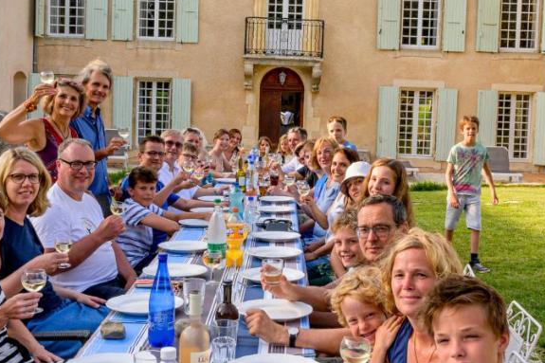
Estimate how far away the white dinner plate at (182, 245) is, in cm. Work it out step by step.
Opposite edges: (158, 245), (206, 246)
True size ≈ 32.1 cm
Size in pixels = √((206 − 158)² + (246 − 245)²) = 48 px
Focal length ≈ 760 px
Distance from the camera = focal length × true size ÷ size in pixels = 760 × 32.1 ÷ 48 = 508.2 cm
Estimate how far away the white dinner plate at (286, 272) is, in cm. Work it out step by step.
Opposite edges: (243, 275), (305, 275)
True size ≈ 34.7 cm
Size in pixels = 305 − 243 = 62 px
Distance from the camera = focal length × true size ÷ size in pixels = 760 × 34.7 ÷ 62 = 425.4 cm
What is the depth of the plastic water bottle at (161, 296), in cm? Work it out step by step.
Opposite edges: (161, 253), (161, 349)
True size ≈ 34.4 cm
Size in pixels = 349 − 253 = 96 px
Distance from the camera = focal length × true size ÷ size in pixels = 760 × 34.4 ÷ 96 = 272.3 cm
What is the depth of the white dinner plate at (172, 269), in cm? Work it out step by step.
Opposite edges: (144, 268), (207, 271)
True size ≈ 36.1 cm
Size in pixels = √((207 − 144)² + (271 − 268)²) = 63 px
Distance from the camera = focal length × true size ÷ size in pixels = 760 × 36.1 ÷ 63 = 435.5 cm
